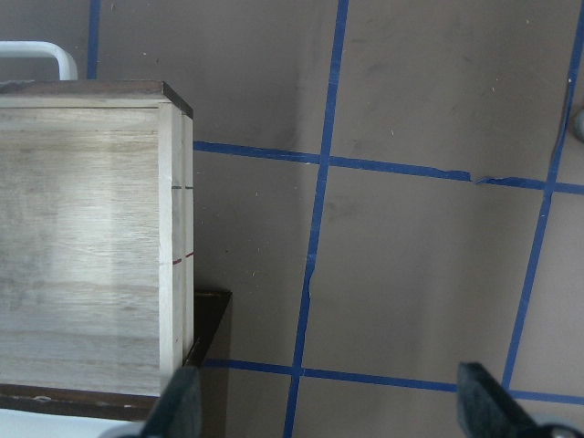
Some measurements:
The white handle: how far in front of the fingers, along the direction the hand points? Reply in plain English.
The gripper's remaining advance to be level with the white handle is 146 millimeters.
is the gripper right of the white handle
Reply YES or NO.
YES.
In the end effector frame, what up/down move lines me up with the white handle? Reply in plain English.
In the gripper frame, the vertical correction needed to align with the white handle is 162 millimeters up.
